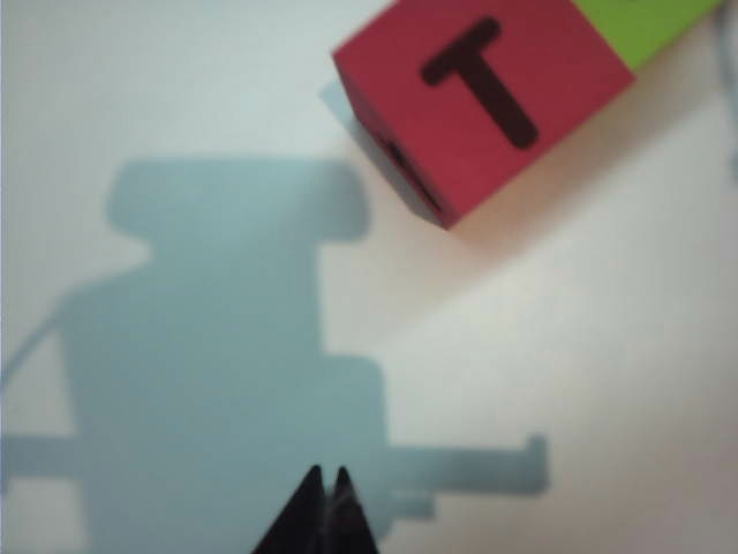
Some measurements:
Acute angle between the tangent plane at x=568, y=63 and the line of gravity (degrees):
89
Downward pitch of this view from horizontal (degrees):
85
